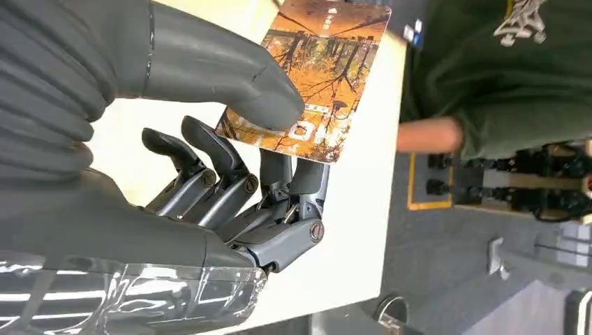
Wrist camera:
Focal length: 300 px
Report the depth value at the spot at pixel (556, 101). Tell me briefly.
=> From the viewpoint of this photo, the spot at pixel (556, 101) is 517 millimetres away.
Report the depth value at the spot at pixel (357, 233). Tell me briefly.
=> From the viewpoint of this photo, the spot at pixel (357, 233) is 433 millimetres away.
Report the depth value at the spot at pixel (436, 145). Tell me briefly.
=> From the viewpoint of this photo, the spot at pixel (436, 145) is 618 millimetres away.
